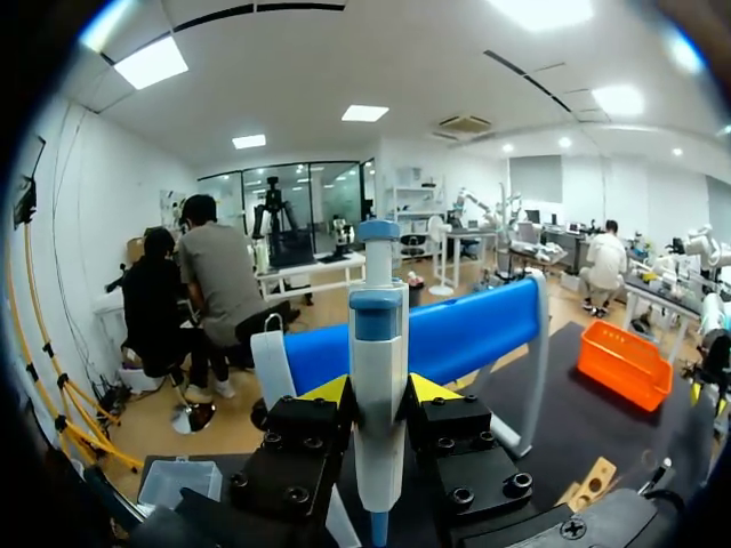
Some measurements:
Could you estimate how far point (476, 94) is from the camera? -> 84.1 in.
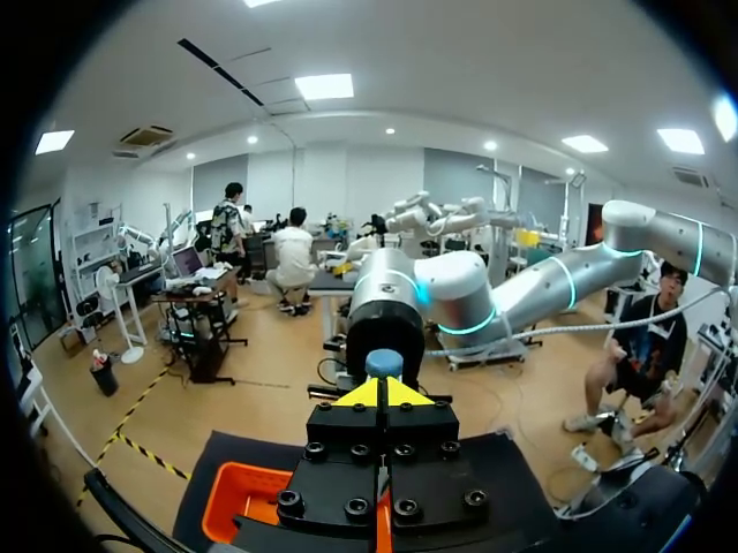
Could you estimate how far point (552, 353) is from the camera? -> 78.2 in.
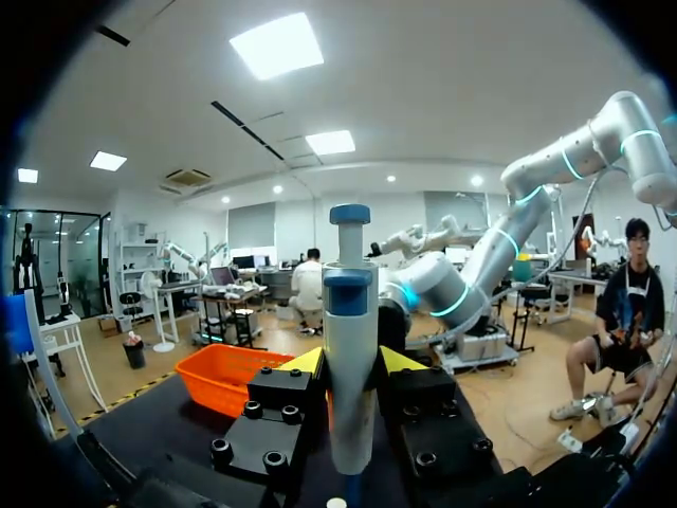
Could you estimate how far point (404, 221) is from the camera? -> 198.5 in.
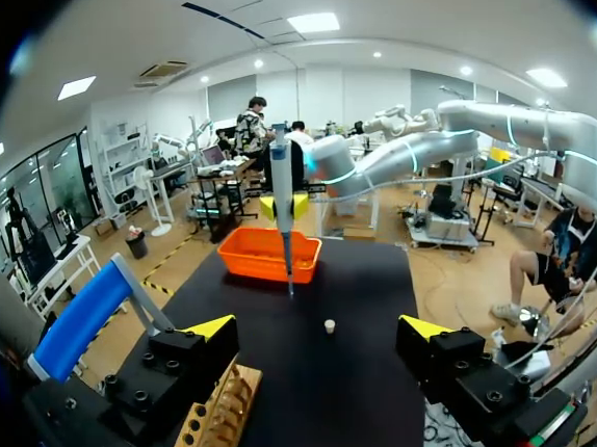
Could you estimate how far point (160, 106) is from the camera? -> 155.5 in.
